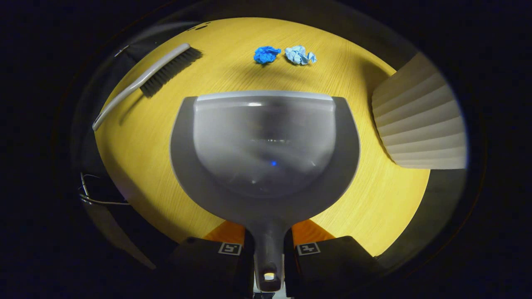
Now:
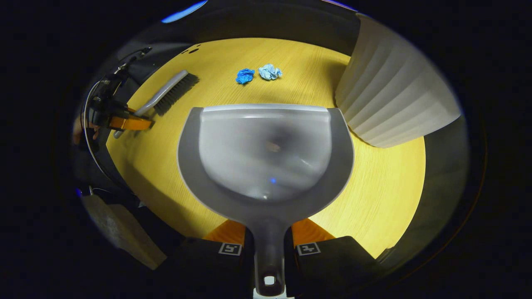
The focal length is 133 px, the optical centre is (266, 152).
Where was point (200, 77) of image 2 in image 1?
[205, 52]
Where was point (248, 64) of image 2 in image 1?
[268, 43]
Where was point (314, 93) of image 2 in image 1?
[349, 91]
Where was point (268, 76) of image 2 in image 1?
[298, 60]
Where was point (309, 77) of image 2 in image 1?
[342, 71]
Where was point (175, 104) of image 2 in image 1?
[167, 84]
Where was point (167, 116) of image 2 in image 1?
[157, 99]
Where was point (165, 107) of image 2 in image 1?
[155, 88]
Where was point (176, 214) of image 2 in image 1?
[169, 226]
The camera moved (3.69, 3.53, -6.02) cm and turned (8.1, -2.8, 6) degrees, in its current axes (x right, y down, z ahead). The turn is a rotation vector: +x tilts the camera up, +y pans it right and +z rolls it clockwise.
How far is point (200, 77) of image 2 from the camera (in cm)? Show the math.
Match in image 1: (205, 52)
Lens distortion: too large to triangulate
Estimated depth ~ 27.7 cm
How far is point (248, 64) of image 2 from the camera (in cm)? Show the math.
Match in image 1: (268, 43)
Lens distortion: too large to triangulate
Estimated depth ~ 27.9 cm
